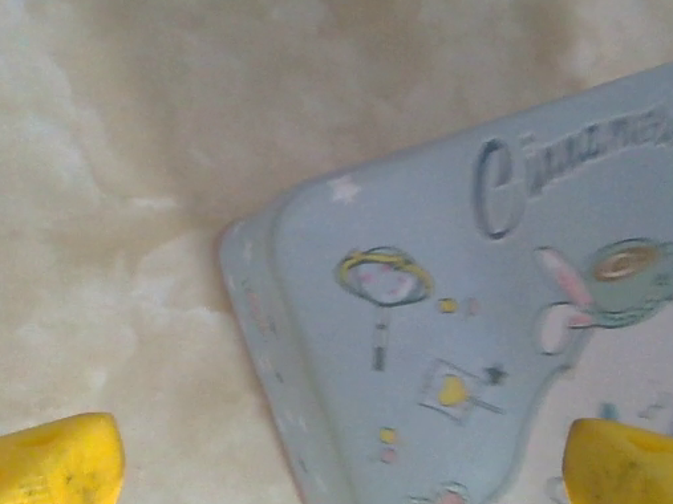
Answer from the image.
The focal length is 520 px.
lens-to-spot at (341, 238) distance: 10.7 centimetres
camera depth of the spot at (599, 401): 13.5 centimetres
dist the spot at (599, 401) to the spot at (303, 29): 15.2 centimetres
